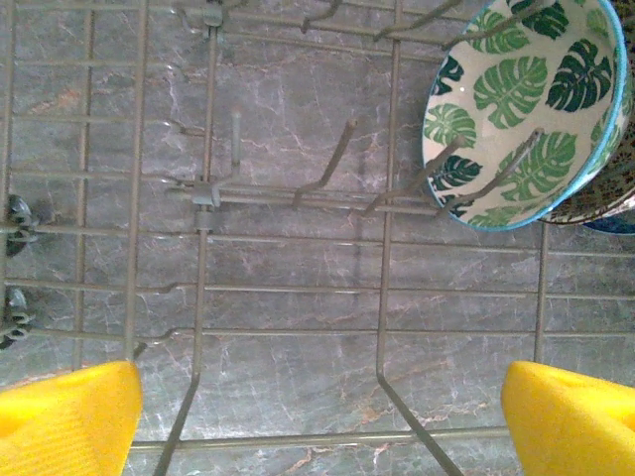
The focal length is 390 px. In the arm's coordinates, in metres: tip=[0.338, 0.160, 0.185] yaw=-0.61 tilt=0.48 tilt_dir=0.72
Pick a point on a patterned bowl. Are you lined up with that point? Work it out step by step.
Patterned bowl: at (550, 73)
Going straight down, the gripper lands at: (292, 295)
Offset right in the image ≈ 0.143 m
Offset up in the image ≈ 0.128 m
Image right, in the arm's axes = (cos(yaw), sin(yaw)) = (cos(-0.61), sin(-0.61)) = (0.820, -0.573)
Image up, in the arm's axes = (-sin(yaw), cos(yaw)) = (0.573, 0.820)
Move = offset right × image right + offset up × image up = 0.143 × (0.820, -0.573) + 0.128 × (0.573, 0.820) = (0.191, 0.023) m
Goal = tip + move = (0.338, 0.160) + (0.191, 0.023) = (0.529, 0.183) m
Distance to move = √(0.191² + 0.023²) = 0.192 m
Lined up (within 0.02 m)? 0.192 ≥ 0.02, so no
